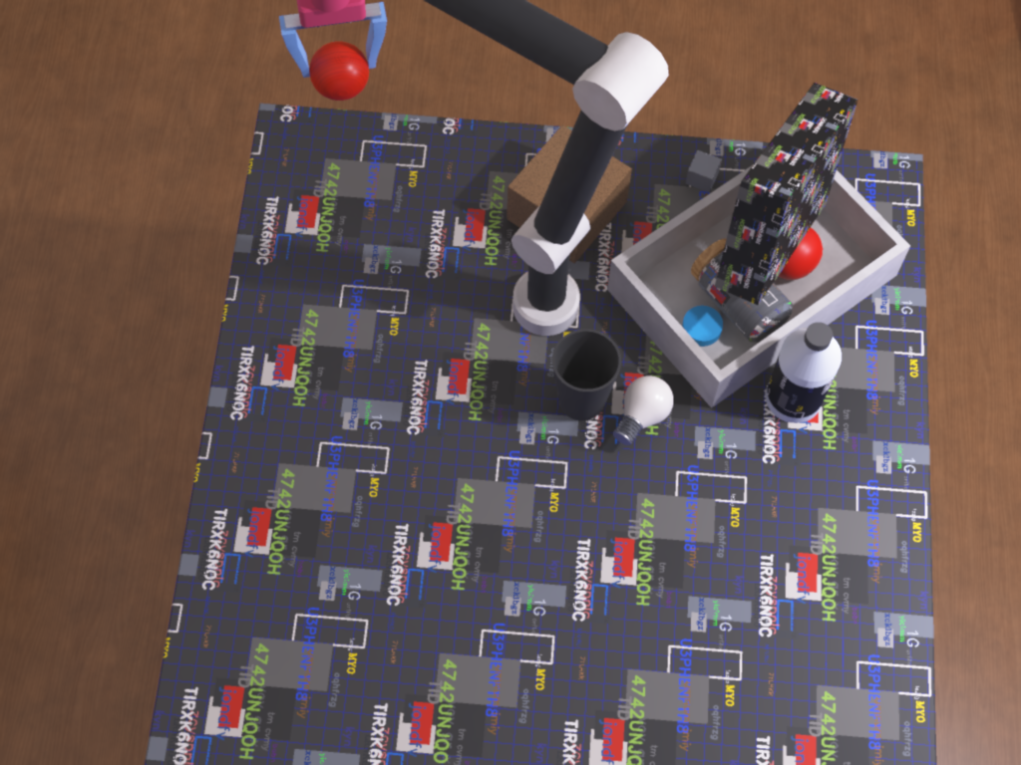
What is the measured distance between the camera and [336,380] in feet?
6.581

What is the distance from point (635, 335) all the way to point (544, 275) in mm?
171

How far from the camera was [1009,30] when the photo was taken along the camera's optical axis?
3249 millimetres

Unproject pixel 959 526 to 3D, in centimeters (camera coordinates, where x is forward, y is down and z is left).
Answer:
(282.1, 24.3, -75.8)

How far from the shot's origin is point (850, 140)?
10.298 feet

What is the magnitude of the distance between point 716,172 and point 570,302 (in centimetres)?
26.6

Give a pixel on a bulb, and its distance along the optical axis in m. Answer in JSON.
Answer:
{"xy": [643, 407], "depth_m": 1.941}

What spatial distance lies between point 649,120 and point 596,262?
3.741 ft

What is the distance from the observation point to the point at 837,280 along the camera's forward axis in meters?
2.067

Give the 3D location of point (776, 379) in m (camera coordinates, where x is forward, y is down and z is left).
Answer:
(1.935, -0.004, -0.308)

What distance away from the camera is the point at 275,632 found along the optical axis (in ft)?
6.154

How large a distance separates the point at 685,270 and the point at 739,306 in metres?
0.111

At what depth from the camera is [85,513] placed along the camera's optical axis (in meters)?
2.812

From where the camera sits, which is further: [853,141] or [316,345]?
[853,141]

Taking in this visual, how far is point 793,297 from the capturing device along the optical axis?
6.748 feet

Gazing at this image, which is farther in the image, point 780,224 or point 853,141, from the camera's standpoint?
point 853,141

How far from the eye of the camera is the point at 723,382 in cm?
194.3

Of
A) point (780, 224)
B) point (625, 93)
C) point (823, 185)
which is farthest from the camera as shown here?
point (823, 185)

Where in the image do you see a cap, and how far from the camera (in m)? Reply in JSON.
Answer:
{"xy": [703, 325], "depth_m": 2.022}
